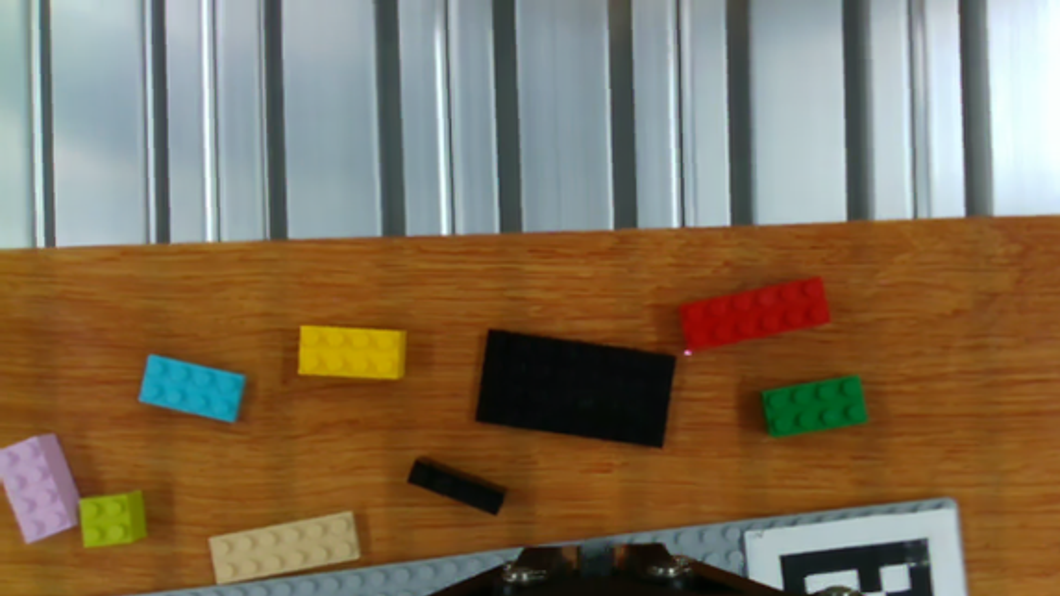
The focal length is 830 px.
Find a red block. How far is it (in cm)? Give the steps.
Position in the image: (759, 313)
Edges: (684, 329), (823, 299)
Size in pixels = √((823 − 684)² + (329 − 299)²) = 142 px
True size ≈ 4.7 cm
Distance = focal length × true size ÷ size in pixels = 830 × 4.7 ÷ 142 = 27.5 cm
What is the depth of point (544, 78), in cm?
28.7
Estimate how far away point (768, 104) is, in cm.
28.8
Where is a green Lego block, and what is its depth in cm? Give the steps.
Position in the image: (820, 406)
Edges: (766, 414), (863, 399)
Size in pixels = √((863 − 766)² + (414 − 399)²) = 98 px
True size ≈ 3.2 cm
Distance = focal length × true size ÷ size in pixels = 830 × 3.2 ÷ 98 = 27.1 cm
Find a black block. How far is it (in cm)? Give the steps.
Position in the image: (581, 389)
Edges: (483, 375), (668, 401)
Size in pixels = √((668 − 483)² + (401 − 375)²) = 187 px
True size ≈ 6.3 cm
Distance = focal length × true size ÷ size in pixels = 830 × 6.3 ÷ 187 = 28.0 cm
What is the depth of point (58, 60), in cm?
28.6
